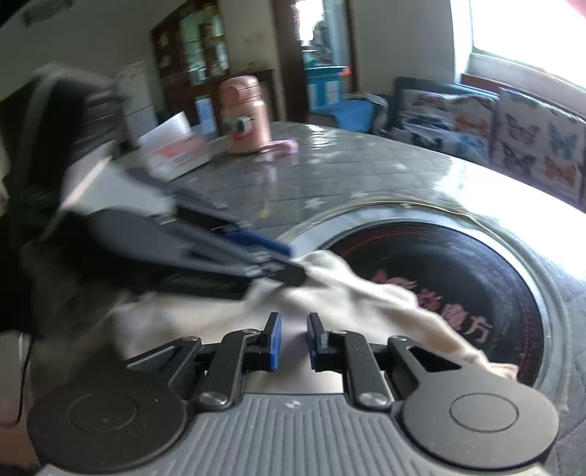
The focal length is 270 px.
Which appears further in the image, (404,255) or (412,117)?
(412,117)

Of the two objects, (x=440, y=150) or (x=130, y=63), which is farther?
(x=130, y=63)

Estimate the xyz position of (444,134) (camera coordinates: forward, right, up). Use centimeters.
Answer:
(123.5, 84.3, 67.5)

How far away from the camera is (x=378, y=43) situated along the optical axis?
1.477 meters

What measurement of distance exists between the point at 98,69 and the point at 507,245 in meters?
5.089

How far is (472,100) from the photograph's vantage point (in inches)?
45.04

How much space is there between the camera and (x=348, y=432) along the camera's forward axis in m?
0.046

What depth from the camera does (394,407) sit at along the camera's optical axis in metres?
0.054

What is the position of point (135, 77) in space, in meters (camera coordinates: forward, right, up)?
(2.987, -2.402, 2.728)

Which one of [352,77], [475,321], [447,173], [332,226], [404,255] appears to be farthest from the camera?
[352,77]

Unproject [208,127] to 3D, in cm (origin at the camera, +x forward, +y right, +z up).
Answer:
(350.9, -121.3, 186.1)

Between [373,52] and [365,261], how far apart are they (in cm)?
206.8

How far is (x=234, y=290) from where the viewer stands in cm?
14.4

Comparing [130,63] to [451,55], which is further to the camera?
[130,63]

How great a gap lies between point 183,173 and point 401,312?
45.5 centimetres

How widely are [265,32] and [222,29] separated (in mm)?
719

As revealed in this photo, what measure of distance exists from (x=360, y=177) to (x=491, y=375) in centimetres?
35.6

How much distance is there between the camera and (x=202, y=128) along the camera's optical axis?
11.593 ft

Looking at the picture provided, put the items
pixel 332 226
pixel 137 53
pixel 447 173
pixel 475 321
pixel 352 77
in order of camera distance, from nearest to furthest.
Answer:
pixel 475 321 → pixel 332 226 → pixel 447 173 → pixel 352 77 → pixel 137 53

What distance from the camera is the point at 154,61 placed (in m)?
3.312

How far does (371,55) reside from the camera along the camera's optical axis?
1573mm

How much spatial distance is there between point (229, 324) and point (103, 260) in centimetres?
10.5

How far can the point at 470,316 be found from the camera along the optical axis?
0.619 feet
